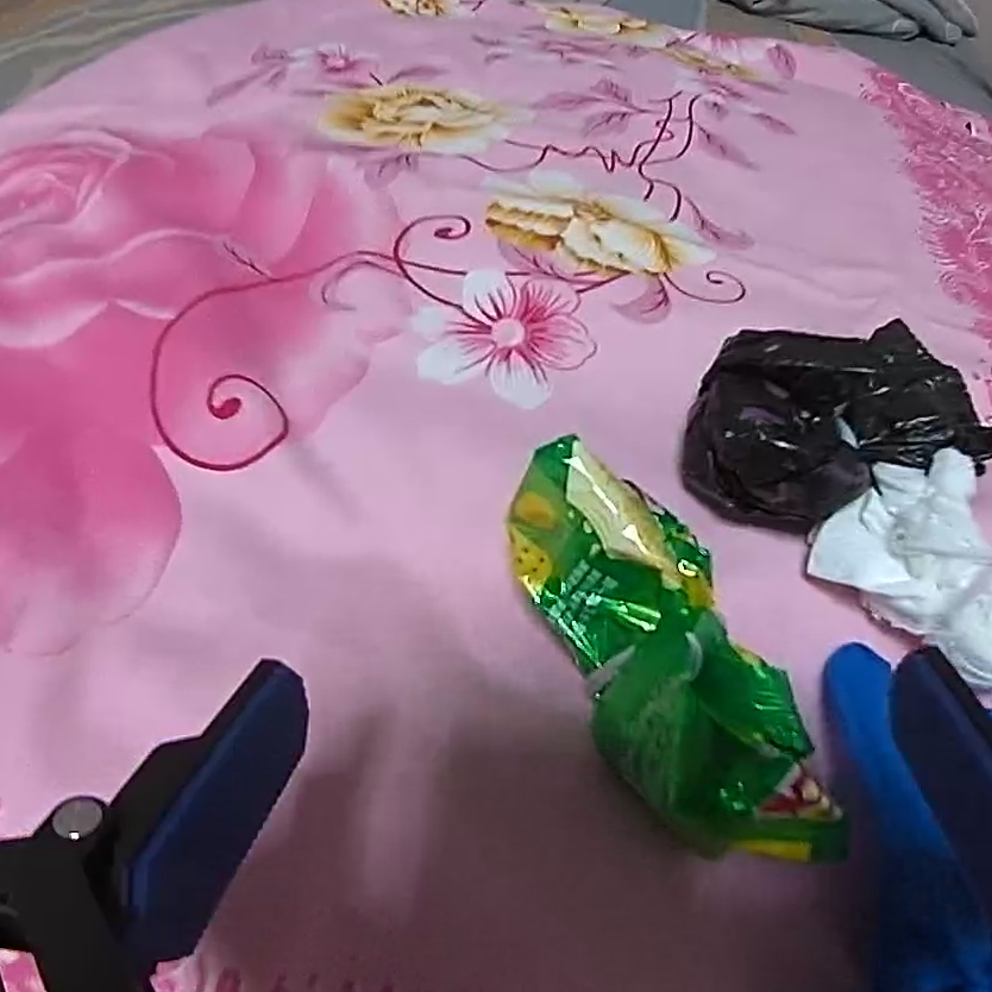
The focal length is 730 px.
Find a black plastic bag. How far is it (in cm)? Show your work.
Location: (790, 419)
Edge pixels: (841, 338), (852, 500)
Span in the image = sqrt((852 - 841)**2 + (500 - 338)**2) = 162 px
True span ~ 4.6 cm
Distance = focal length * true span / span in the image = 730 * 4.6 / 162 = 20.7 cm
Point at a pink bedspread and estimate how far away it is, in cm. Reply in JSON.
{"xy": [195, 376], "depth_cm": 21.0}
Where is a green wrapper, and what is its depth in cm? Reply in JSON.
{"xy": [698, 720], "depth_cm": 12.8}
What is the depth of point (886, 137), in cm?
46.9
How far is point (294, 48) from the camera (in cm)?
41.3
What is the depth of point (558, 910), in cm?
12.8
